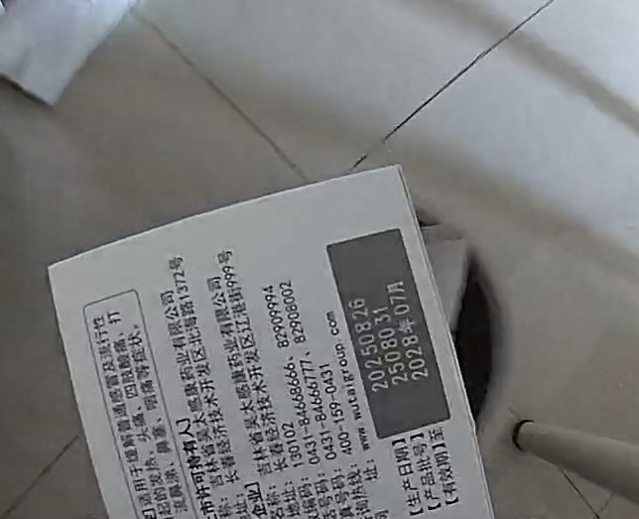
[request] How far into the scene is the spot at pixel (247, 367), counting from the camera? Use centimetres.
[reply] Roughly 11 centimetres
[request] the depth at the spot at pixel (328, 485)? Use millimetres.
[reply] Roughly 105 millimetres
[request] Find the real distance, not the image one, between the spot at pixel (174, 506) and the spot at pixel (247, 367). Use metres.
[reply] Roughly 0.03 metres
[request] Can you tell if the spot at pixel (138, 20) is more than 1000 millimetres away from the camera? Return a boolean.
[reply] False
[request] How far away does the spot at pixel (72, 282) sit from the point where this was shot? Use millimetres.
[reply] Roughly 113 millimetres
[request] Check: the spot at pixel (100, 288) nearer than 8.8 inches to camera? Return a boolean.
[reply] True
